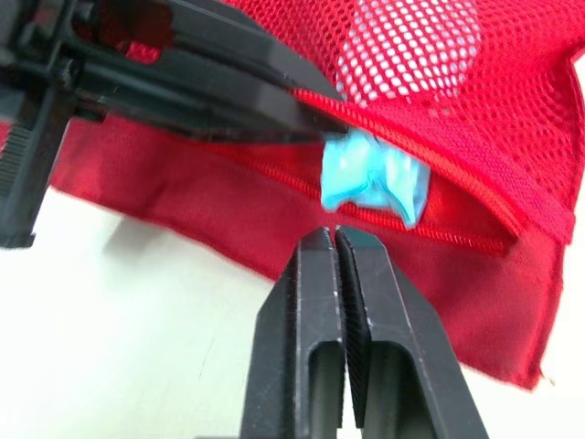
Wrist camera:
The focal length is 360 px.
Depth estimate for the surface at (429, 104), please. Measure in m. Leave out the unit.
0.114
What depth does the camera see the surface at (112, 385) at? Measure in m. Leave out the unit.
0.117
depth from camera for the surface at (83, 395)
Measure in m. Leave out the unit.
0.116
Measure how far the surface at (183, 424) and the surface at (475, 252) are from each other. Measure in m. Leave out the unit.
0.108
Depth of the surface at (475, 252) from the viewer? Measure in m. Leave out the unit.
0.112
Where along the depth axis is the surface at (183, 424), counting from the camera? Measure in m. Leave out the unit.
0.112
Please determine how far apart the surface at (429, 104) and the surface at (112, 385) are. Measure in m. Leave out the unit.
0.139
